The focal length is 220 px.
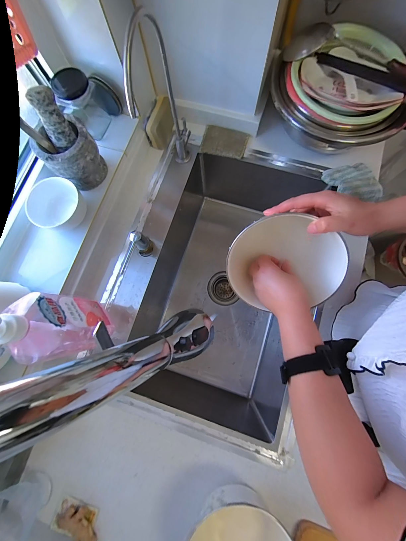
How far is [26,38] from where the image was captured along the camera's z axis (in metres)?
0.351

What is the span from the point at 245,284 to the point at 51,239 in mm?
424

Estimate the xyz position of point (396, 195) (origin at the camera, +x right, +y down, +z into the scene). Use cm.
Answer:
(81.6, -31.9, 93.1)

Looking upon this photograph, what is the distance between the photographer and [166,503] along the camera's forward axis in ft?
1.369

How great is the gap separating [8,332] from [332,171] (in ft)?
2.275

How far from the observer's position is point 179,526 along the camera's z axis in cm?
41.0

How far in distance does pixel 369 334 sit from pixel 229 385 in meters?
0.461

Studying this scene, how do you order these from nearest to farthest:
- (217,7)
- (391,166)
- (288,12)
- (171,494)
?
(217,7) → (171,494) → (288,12) → (391,166)

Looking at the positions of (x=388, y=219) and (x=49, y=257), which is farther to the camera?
(x=49, y=257)

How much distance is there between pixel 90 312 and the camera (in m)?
0.413

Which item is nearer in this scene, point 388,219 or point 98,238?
point 388,219

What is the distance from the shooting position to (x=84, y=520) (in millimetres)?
413

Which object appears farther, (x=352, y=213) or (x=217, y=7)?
(x=217, y=7)

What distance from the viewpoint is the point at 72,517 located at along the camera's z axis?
409mm

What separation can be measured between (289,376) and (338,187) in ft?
1.458

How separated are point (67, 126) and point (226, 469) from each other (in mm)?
712

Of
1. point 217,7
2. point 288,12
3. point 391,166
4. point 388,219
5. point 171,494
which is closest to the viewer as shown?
point 388,219

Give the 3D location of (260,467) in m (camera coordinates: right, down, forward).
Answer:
(0.113, 0.389, 0.435)

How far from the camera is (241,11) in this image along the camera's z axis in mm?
369

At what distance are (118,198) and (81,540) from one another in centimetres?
67.2

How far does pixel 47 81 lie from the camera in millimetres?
448

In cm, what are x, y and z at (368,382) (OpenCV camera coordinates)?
(20.9, 14.2, 27.9)

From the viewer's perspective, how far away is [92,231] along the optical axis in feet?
1.630
